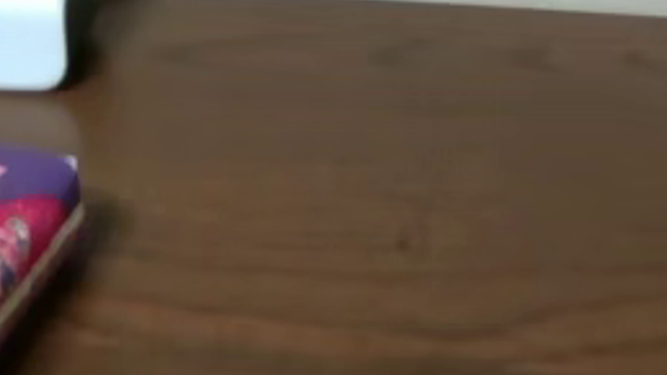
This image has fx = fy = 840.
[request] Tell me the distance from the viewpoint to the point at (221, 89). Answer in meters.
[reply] About 0.494 meters from the camera.
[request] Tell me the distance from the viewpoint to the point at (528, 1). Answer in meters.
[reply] About 0.596 meters from the camera.
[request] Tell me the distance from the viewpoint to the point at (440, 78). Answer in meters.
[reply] About 0.509 meters from the camera.
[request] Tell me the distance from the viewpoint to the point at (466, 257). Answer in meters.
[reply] About 0.376 meters from the camera.
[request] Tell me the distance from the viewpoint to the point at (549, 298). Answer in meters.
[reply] About 0.355 meters from the camera.
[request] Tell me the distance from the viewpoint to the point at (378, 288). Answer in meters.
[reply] About 0.359 meters from the camera.
